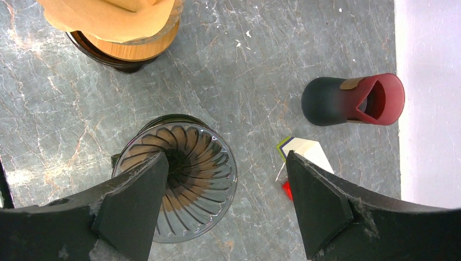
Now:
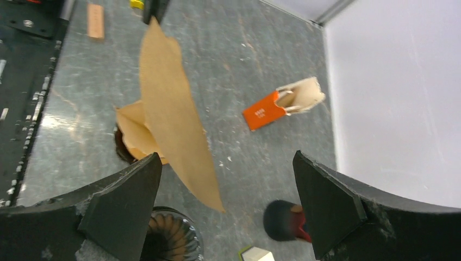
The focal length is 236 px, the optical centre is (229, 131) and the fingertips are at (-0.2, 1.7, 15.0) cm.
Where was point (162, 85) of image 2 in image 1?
out of view
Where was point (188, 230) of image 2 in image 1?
[210, 141]
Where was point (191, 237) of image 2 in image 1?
[215, 149]
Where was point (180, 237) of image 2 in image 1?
[203, 150]
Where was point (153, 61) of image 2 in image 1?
out of view
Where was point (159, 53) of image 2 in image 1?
out of view
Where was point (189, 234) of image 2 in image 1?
[212, 145]
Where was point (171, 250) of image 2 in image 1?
[195, 166]
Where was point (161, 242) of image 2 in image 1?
[180, 157]
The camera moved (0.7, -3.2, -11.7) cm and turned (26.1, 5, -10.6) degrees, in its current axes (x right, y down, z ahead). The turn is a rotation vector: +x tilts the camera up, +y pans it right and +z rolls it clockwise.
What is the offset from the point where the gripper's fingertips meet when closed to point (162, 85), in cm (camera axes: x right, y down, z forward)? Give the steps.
Same point in image 1: out of view, so can't triangulate
Depth by eye ≈ 15.6 cm
Right of the camera = (x - centre x) × depth / focal length = (162 - 229) × 15.6 / 236 = -4.4 cm
Down from the camera = (y - centre y) × depth / focal length = (85 - 131) × 15.6 / 236 = -3.0 cm
Offset = (right, down, depth) - fingertips = (-4.4, -3.0, 15.6) - (-0.2, 1.7, 15.0) = (-4.2, -4.7, 0.6) cm
Between the fingers? no
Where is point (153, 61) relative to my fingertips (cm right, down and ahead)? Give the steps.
Same point in image 1: out of view, so can't triangulate
Depth by eye ≈ 15.3 cm
Right of the camera = (x - centre x) × depth / focal length = (153 - 229) × 15.3 / 236 = -4.9 cm
Down from the camera = (y - centre y) × depth / focal length = (61 - 131) × 15.3 / 236 = -4.5 cm
Offset = (right, down, depth) - fingertips = (-4.9, -4.5, 15.3) - (-0.2, 1.7, 15.0) = (-4.7, -6.2, 0.3) cm
Between the fingers? no
